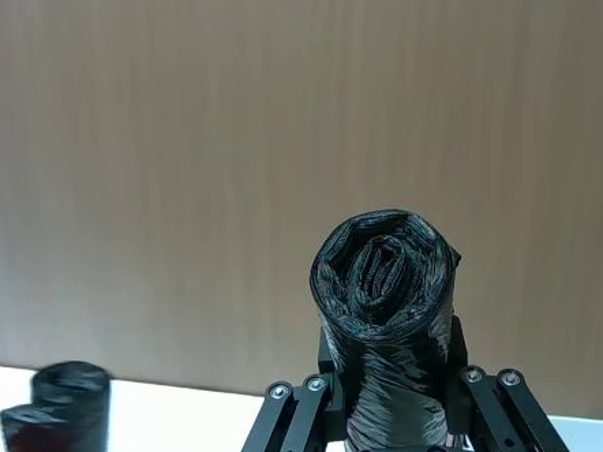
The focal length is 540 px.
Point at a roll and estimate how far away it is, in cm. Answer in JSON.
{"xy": [384, 318], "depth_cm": 12.4}
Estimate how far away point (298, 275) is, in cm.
47.7
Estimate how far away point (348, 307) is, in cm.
12.7
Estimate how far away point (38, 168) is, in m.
0.467
